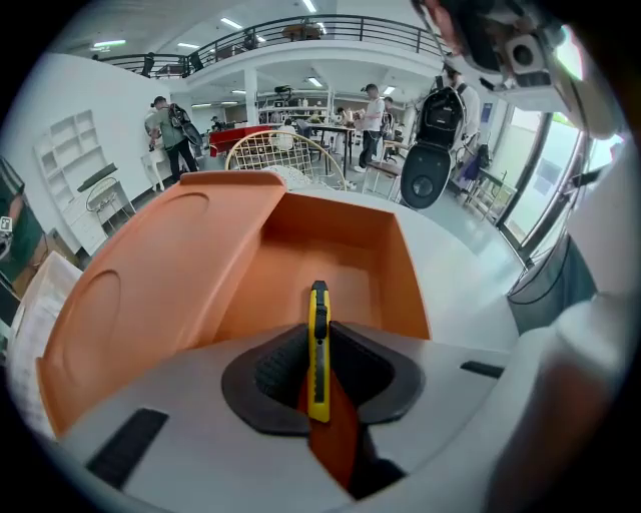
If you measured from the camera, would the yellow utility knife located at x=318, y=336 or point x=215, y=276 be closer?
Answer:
point x=215, y=276
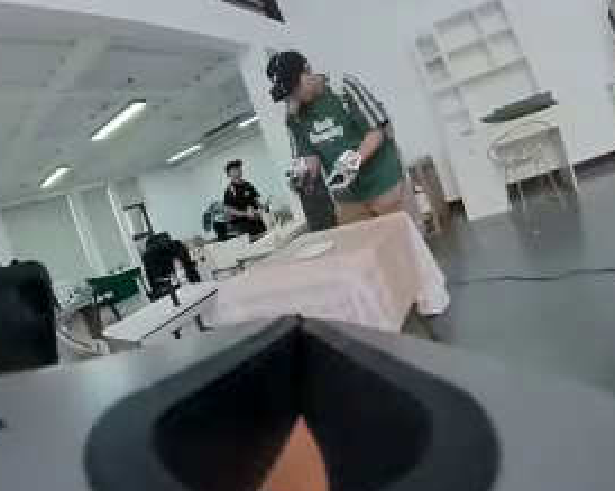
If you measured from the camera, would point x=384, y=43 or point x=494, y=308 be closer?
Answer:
point x=494, y=308
